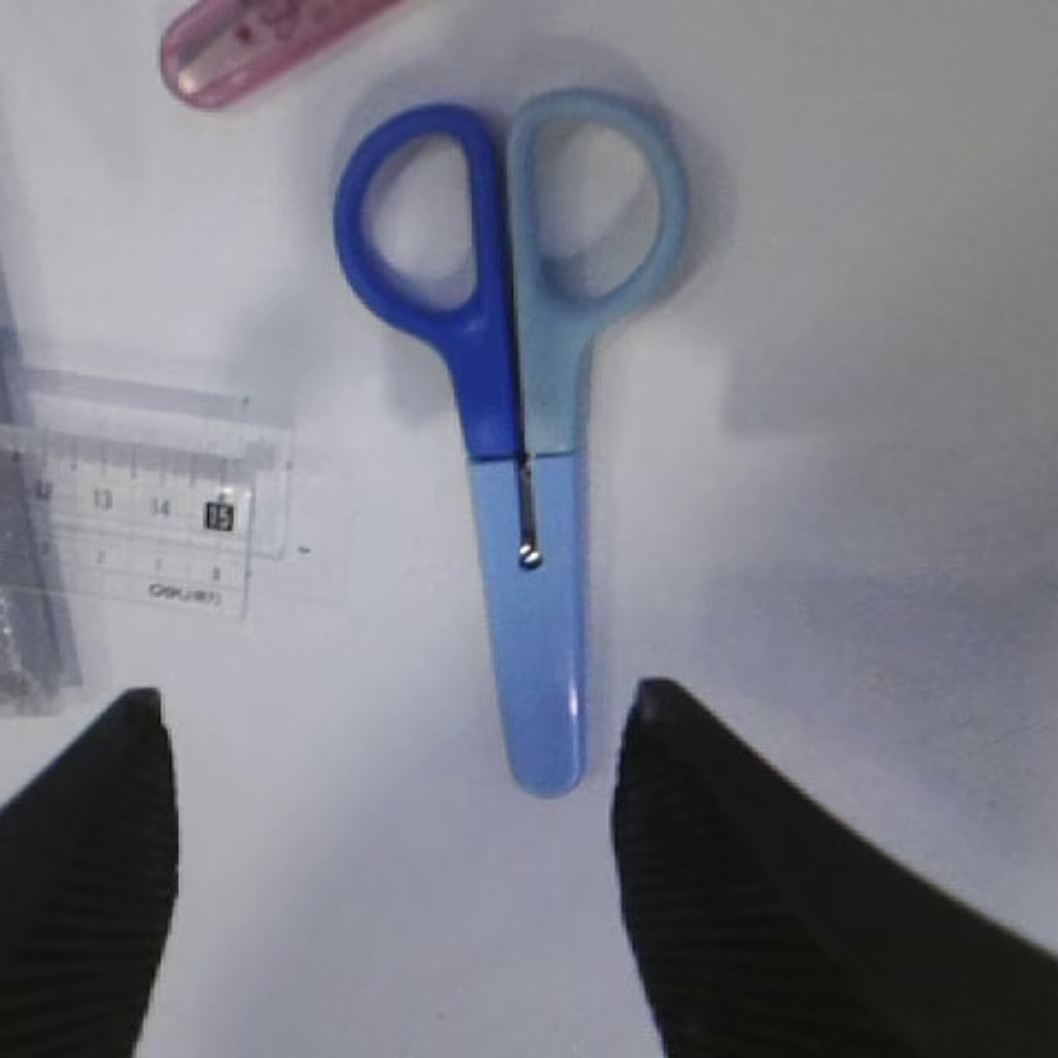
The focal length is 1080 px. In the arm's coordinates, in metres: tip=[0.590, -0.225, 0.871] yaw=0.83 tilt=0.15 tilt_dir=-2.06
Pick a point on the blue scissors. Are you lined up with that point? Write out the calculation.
Blue scissors: pixel (521, 422)
Where the gripper would land: (443, 448)
Offset right in the image ≈ 0.013 m
Offset up in the image ≈ 0.008 m
Image right, in the arm's axes = (cos(yaw), sin(yaw)) = (cos(0.83), sin(0.83)) = (0.675, 0.738)
Image up, in the arm's axes = (-sin(yaw), cos(yaw)) = (-0.738, 0.675)
Move = offset right * image right + offset up * image up = 0.013 * (0.675, 0.738) + 0.008 * (-0.738, 0.675) = (0.003, 0.015) m
Goal = tip + move = (0.590, -0.225) + (0.003, 0.015) = (0.593, -0.210) m
Length of the move = sqrt(0.003^2 + 0.015^2) = 0.015 m
Lined up (within 0.02 m)? 0.015 < 0.02, so yes
